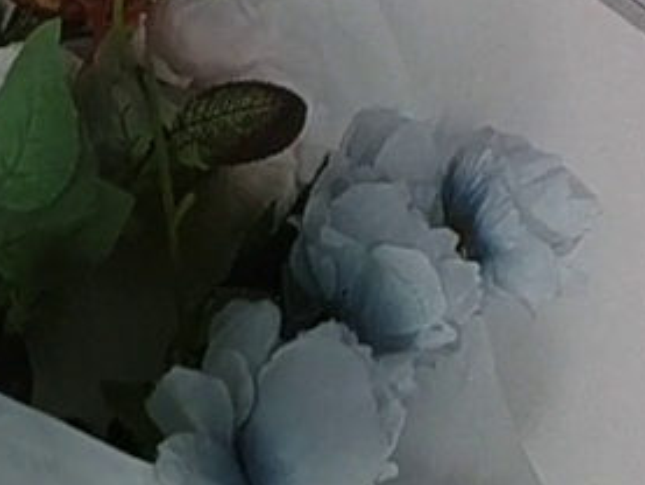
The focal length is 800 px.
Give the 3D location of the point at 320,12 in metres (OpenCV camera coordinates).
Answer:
(0.001, -0.086, 0.297)

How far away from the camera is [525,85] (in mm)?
327

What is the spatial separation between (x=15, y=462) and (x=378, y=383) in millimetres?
79

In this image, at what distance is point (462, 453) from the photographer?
267mm

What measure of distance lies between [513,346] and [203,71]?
0.153 metres

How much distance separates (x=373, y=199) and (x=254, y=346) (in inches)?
2.11

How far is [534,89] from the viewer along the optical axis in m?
0.328

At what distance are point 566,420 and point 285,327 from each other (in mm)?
150

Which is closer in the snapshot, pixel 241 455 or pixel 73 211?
pixel 241 455

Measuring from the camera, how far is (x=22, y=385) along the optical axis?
19.9 centimetres

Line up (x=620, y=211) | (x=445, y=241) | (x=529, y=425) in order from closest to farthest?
1. (x=445, y=241)
2. (x=529, y=425)
3. (x=620, y=211)

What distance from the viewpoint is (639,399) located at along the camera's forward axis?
1.000ft

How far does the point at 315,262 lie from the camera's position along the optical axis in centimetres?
20.6

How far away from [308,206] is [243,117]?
29 millimetres

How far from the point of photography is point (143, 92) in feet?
0.643

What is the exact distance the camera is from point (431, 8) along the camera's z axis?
32.2cm

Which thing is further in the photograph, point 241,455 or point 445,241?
point 445,241

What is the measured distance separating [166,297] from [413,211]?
6.9 centimetres

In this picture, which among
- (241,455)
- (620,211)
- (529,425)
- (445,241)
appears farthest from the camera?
(620,211)

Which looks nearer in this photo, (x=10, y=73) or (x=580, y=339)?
(x=10, y=73)

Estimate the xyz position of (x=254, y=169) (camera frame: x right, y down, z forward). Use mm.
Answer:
(-18, -19, 211)

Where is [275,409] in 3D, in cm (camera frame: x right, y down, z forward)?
(-0.9, 3.4, 16.3)

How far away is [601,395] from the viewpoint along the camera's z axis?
0.299 metres
